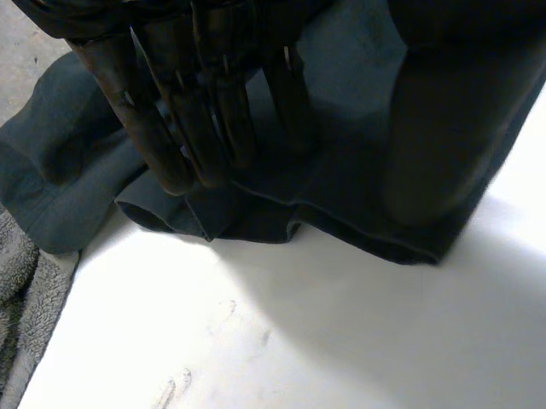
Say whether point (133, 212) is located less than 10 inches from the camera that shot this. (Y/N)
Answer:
Y
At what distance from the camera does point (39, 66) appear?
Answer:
502 millimetres
